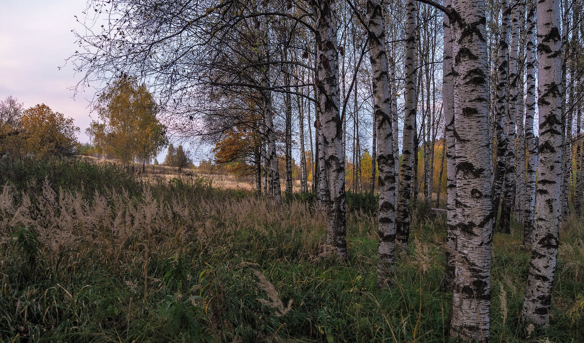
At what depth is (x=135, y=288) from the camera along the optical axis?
2.54 m

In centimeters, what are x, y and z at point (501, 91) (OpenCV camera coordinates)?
(513, -196, 643)

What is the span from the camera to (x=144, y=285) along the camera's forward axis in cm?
269

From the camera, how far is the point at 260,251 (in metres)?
4.07

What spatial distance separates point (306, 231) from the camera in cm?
494

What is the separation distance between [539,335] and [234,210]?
481 centimetres

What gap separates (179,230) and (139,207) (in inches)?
49.5

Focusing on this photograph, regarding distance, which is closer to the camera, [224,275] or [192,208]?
[224,275]

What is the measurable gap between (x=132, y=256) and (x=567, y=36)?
11132 millimetres

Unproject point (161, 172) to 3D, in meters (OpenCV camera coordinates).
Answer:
(-14.93, 0.08, 30.11)

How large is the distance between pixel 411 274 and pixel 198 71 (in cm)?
480

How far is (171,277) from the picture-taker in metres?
2.40

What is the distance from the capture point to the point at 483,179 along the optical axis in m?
1.93

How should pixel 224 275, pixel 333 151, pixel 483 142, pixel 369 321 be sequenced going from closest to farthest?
pixel 483 142, pixel 369 321, pixel 224 275, pixel 333 151

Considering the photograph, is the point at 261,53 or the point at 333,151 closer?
the point at 333,151

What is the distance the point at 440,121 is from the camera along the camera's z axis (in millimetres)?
14500

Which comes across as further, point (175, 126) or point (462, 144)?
point (175, 126)

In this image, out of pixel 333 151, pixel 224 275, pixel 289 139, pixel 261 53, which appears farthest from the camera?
pixel 289 139

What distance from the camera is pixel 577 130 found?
10.6 metres

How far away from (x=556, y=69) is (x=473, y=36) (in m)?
1.48

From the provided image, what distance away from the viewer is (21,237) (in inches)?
102

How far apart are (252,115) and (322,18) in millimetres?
7525

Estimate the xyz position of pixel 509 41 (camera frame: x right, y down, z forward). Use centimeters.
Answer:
(769, -461, 929)
